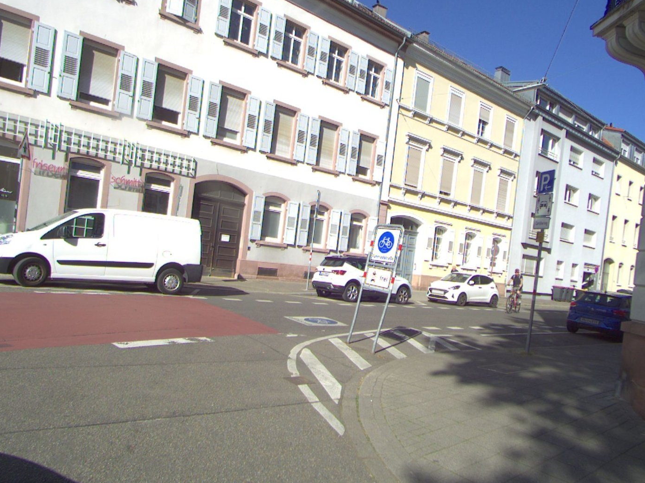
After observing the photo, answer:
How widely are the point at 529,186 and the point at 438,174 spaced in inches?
354

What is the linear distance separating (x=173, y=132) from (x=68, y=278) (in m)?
7.89

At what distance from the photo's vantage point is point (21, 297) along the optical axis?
8.43 metres

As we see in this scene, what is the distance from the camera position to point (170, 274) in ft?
37.7

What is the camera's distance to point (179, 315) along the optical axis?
28.5 feet

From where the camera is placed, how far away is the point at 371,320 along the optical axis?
11609 mm

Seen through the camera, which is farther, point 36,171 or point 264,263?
point 264,263

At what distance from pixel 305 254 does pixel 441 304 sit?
636 centimetres

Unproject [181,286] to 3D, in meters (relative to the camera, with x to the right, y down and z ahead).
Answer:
(-3.57, 1.11, 11.73)

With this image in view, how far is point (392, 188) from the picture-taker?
23.4 m

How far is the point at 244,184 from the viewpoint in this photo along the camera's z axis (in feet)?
60.7

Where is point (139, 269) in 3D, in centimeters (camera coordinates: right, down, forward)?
(-441, 65, 1113)

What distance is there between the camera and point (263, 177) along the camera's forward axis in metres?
19.0

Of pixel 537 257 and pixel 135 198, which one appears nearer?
pixel 135 198

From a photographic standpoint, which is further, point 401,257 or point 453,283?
point 453,283

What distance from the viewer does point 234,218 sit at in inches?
733

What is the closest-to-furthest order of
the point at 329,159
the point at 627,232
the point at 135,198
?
1. the point at 135,198
2. the point at 329,159
3. the point at 627,232

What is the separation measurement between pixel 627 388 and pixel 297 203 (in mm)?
15757

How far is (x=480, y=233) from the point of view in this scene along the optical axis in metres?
28.1

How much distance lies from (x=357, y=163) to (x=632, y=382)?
58.0 feet

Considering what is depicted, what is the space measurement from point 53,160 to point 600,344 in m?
17.3

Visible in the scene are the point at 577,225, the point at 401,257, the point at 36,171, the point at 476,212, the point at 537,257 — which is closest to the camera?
the point at 401,257

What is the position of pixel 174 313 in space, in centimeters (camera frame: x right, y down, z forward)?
(-282, 133, 875)
